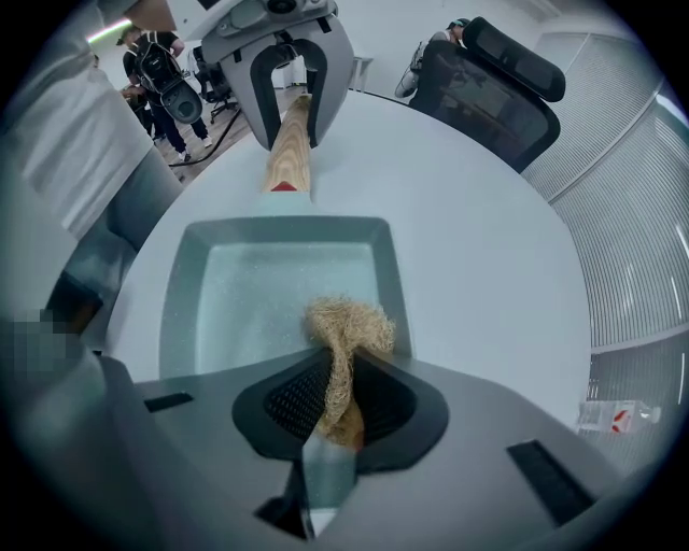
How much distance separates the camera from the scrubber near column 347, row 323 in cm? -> 11.0 centimetres.
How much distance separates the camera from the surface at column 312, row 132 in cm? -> 11.6 centimetres.
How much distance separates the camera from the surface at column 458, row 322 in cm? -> 13.1 centimetres.
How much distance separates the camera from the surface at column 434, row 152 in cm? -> 22.9 centimetres.
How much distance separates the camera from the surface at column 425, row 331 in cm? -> 12.5 centimetres.
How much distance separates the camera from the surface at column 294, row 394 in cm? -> 6.2 centimetres.
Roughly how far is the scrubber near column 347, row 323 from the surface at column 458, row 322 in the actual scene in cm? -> 10.5 centimetres.
